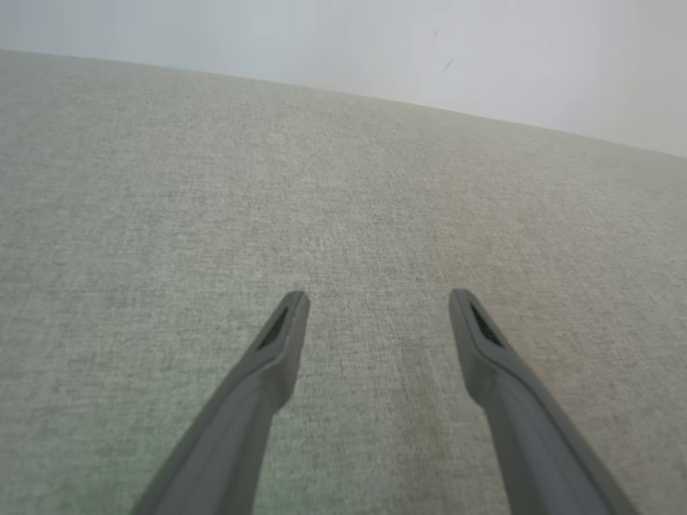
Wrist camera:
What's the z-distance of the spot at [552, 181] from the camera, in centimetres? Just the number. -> 22.2
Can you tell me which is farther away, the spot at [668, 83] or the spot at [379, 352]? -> spot at [668, 83]
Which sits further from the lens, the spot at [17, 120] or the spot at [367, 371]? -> spot at [17, 120]
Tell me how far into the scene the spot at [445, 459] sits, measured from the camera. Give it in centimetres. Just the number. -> 9.7
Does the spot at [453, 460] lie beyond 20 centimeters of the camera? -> No
